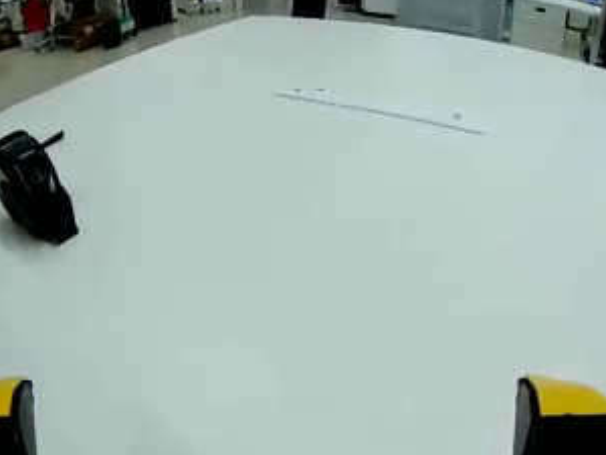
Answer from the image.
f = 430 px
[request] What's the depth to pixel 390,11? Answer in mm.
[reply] 5091mm
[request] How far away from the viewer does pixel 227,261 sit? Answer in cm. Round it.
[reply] 31cm
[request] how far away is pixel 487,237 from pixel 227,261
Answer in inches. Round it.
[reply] 8in
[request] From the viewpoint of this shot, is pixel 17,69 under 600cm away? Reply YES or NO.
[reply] YES
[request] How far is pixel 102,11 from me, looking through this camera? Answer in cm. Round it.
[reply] 401cm
